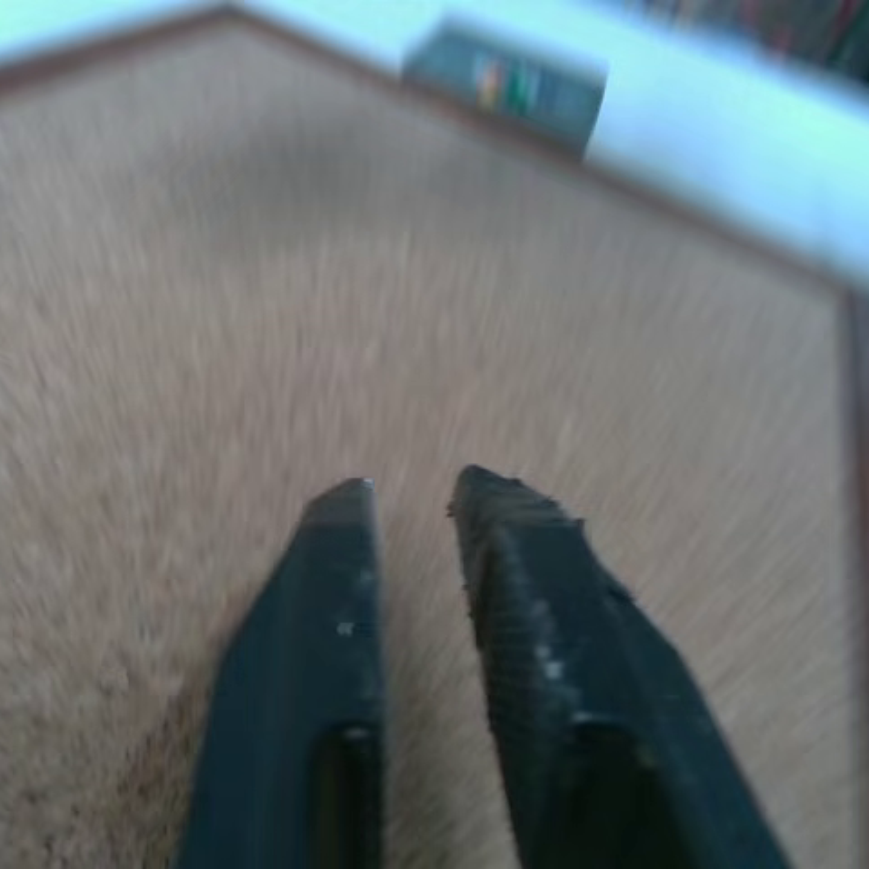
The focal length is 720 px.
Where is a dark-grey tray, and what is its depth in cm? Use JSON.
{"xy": [506, 82], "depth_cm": 35.3}
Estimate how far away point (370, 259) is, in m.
0.201
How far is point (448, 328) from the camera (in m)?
0.187
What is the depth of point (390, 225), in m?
0.216
